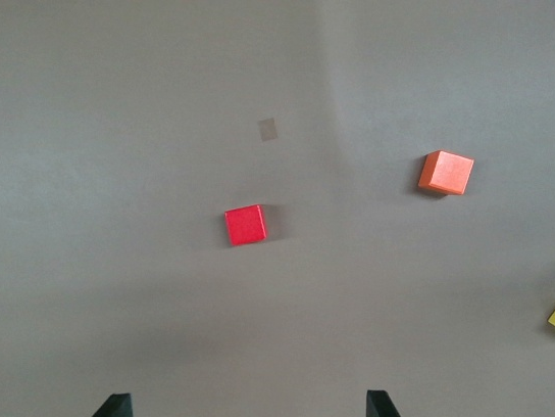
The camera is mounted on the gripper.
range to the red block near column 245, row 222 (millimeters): 543
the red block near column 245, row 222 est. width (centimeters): 5.1
